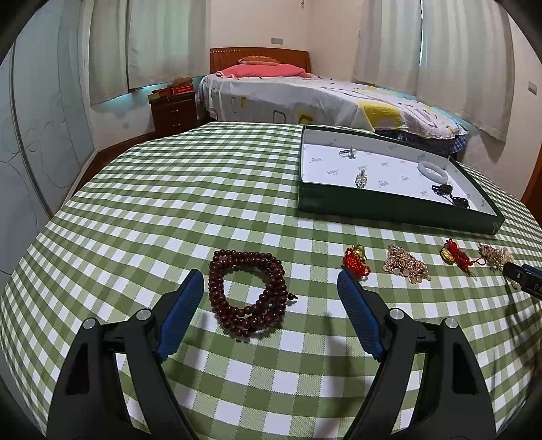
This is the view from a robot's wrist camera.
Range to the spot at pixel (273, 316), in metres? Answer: 0.118 m.
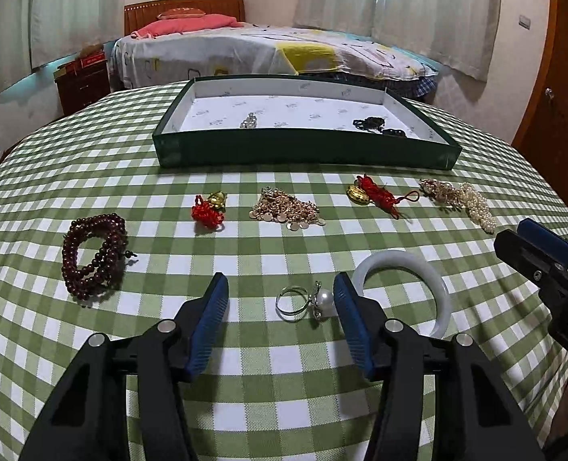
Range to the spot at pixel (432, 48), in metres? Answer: 1.061 m.
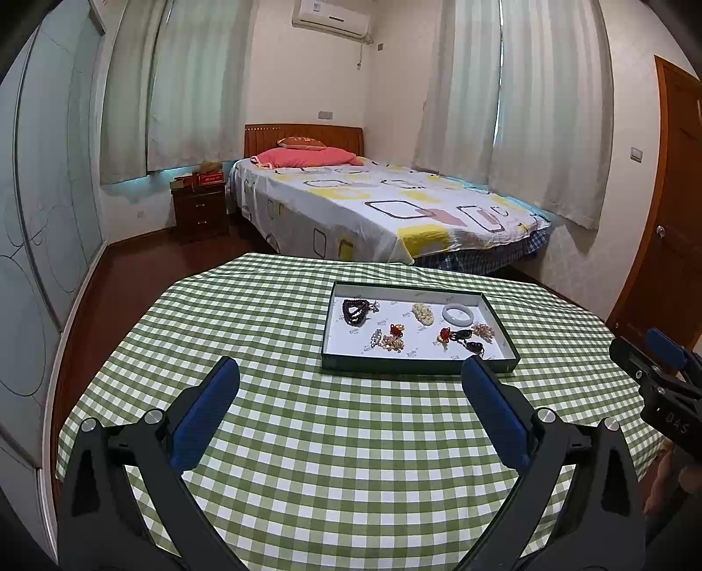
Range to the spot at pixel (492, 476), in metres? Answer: 0.238 m.
